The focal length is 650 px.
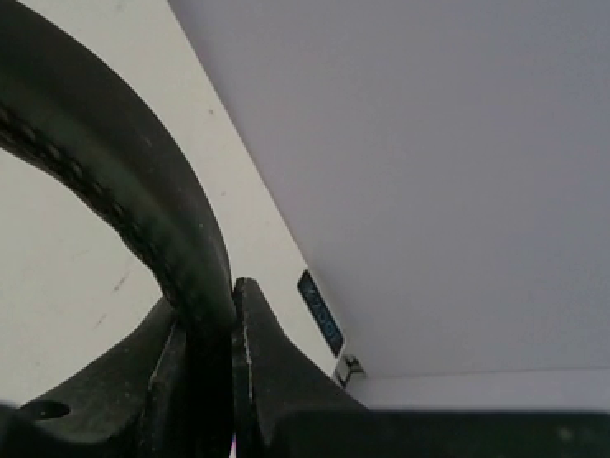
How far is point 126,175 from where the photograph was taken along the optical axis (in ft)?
0.30

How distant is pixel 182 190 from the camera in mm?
101

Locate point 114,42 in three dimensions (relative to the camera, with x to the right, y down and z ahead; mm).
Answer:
(-159, -156, 524)

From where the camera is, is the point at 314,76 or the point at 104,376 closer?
the point at 104,376

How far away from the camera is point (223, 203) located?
24.15 inches

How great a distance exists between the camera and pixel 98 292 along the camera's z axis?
1.534 feet

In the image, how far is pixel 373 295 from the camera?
73.0 cm

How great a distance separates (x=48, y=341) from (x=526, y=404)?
48.4 centimetres

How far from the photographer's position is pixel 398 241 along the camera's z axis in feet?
2.21

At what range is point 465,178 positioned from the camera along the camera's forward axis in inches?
23.82

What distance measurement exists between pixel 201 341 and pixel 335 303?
65.6cm

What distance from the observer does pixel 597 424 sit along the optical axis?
39 millimetres

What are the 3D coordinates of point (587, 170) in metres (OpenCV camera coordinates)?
(0.236, -0.049, 0.562)

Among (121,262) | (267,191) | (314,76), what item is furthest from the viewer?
(267,191)

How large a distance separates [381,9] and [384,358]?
0.42 m

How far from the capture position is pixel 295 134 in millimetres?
639

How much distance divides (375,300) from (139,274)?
31.1 centimetres

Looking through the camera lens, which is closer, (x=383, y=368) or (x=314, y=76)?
(x=314, y=76)

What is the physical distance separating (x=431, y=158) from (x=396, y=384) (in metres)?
0.30

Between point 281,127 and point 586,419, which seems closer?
point 586,419

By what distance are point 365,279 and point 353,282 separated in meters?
0.02

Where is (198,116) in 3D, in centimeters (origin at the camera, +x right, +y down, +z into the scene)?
(-10.1, -10.7, 60.5)

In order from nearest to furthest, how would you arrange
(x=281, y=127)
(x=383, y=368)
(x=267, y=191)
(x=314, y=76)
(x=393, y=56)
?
(x=393, y=56) < (x=314, y=76) < (x=281, y=127) < (x=267, y=191) < (x=383, y=368)
